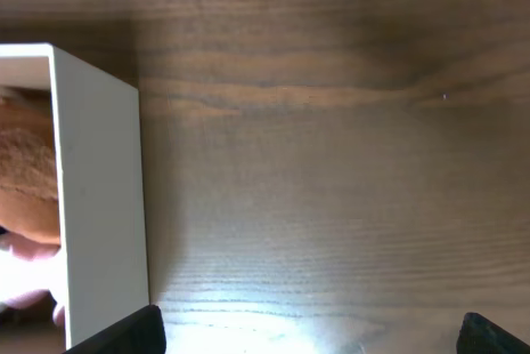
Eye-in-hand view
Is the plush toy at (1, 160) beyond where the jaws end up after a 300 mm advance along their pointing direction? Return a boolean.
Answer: false
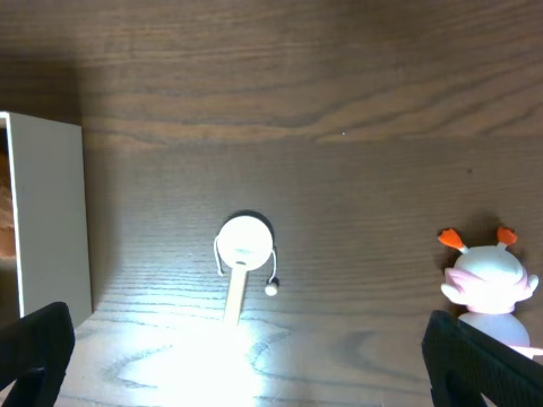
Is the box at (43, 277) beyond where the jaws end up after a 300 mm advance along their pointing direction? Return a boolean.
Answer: false
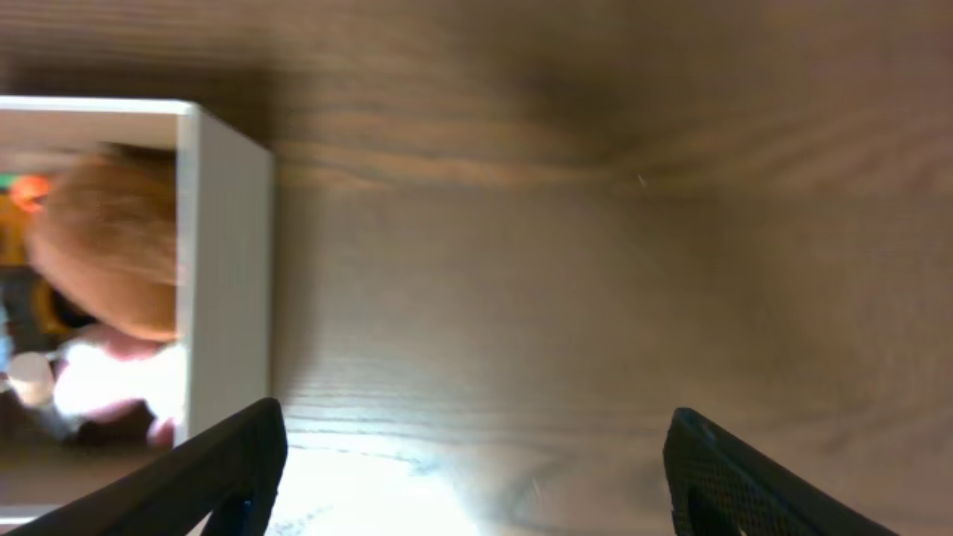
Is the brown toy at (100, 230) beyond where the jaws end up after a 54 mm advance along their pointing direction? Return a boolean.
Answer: true
